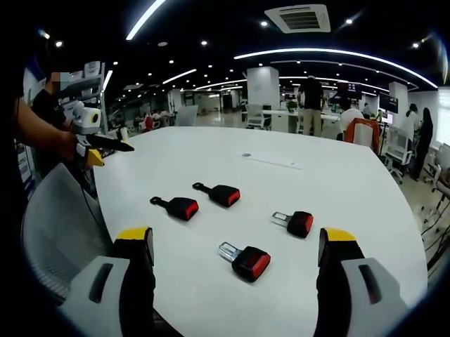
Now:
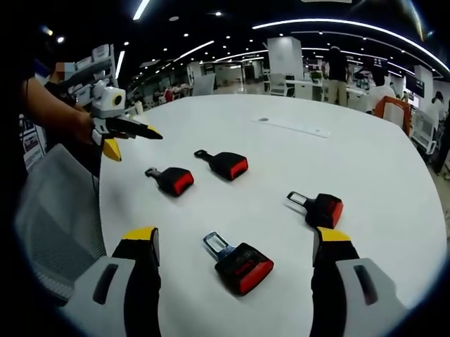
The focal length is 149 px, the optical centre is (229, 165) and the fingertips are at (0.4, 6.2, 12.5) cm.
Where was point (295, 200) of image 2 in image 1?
[278, 217]
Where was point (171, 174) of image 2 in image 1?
[178, 203]
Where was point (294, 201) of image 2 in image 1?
[277, 218]
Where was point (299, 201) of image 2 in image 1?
[281, 218]
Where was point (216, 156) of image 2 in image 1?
[213, 188]
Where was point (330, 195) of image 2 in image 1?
[303, 212]
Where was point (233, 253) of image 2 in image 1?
[242, 253]
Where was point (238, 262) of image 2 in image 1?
[248, 257]
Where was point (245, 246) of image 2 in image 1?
[249, 248]
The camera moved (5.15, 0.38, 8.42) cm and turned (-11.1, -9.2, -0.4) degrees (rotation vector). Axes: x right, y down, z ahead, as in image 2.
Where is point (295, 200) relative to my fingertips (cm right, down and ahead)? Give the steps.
Match in image 1: (278, 217)
Lens distortion: too large to triangulate
Depth ≈ 20.9 cm
Right of the camera ≈ 10.2 cm
Down from the camera ≈ 5.4 cm
From the fingertips = (right, down, depth) - fingertips = (10.2, 5.4, 20.9) - (0.4, 6.2, 12.5) = (9.8, -0.8, 8.4) cm
Between the fingers? no
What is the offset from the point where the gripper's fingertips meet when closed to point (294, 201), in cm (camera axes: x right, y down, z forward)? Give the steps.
Match in image 1: (277, 218)
Lens distortion: too large to triangulate
Depth ≈ 20.9 cm
Right of the camera ≈ 10.0 cm
Down from the camera ≈ 5.5 cm
From the fingertips = (right, down, depth) - fingertips = (10.0, 5.5, 20.9) - (0.4, 6.2, 12.5) = (9.6, -0.7, 8.4) cm
Between the fingers? no
